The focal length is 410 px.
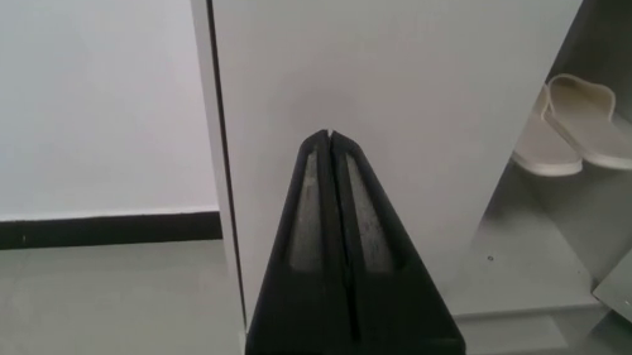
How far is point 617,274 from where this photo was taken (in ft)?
1.851

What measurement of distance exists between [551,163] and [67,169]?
0.698 metres

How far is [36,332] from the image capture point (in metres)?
0.658

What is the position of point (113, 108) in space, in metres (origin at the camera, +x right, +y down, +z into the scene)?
(-0.307, -0.105, 0.601)

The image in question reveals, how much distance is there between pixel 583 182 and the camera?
24.80 inches

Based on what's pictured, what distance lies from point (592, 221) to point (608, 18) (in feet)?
0.941

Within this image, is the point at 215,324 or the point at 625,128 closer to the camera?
the point at 625,128

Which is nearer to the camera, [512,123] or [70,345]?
[512,123]

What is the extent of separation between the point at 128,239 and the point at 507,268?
0.661 meters

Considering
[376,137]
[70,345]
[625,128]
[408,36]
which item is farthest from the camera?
[70,345]

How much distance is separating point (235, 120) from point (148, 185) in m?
0.482

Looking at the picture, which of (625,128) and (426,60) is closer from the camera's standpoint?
(426,60)

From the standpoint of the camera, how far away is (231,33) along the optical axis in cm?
24.9

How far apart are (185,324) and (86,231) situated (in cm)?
26.1

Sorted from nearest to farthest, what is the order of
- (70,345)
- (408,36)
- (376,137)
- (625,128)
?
(408,36) < (376,137) < (625,128) < (70,345)

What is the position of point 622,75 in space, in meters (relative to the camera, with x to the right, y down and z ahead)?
(0.403, -0.135, 0.554)

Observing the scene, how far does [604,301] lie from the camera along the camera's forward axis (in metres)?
0.588

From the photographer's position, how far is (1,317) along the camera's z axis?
0.672 meters

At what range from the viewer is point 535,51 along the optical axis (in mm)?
299

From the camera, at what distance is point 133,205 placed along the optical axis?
2.408 feet

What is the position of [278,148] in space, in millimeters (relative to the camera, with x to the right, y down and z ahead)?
(-29, -23, 317)

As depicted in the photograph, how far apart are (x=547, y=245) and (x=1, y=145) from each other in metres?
0.877

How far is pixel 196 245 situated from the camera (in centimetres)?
79.2
